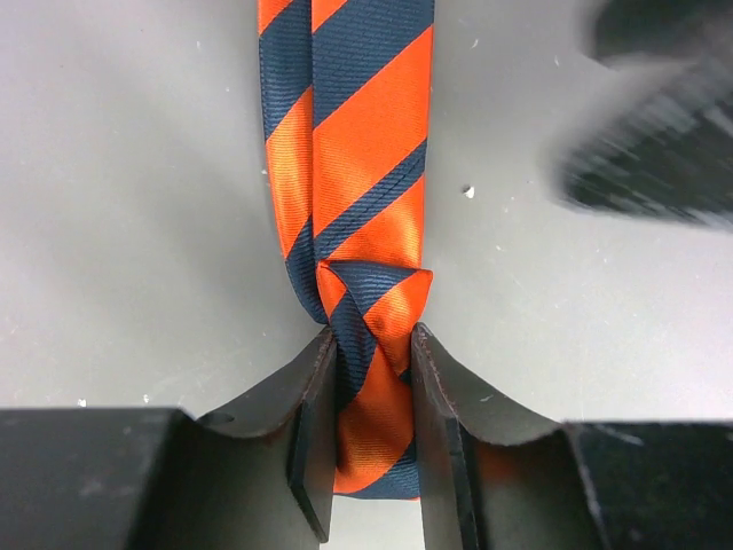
**Measure how far the spot at pixel (146, 209) and the spot at pixel (134, 75) are from each other. (Unit: cm) Round it.**
Roughly 4 cm.

**I want to know how far the spot at pixel (667, 245) is from the camera. (Unit: cm) Round it.**
The camera is 15 cm from the spot at pixel (667, 245).

**At what distance from the camera does the spot at pixel (22, 387) appear (cm)? Round it.**
15 cm from the camera.

**What's the depth to the spot at pixel (459, 266) (cm)? Round it.**
That's 15 cm.

**how about the spot at pixel (134, 75), is it farther than 30 cm from the camera
Return a boolean.**
false

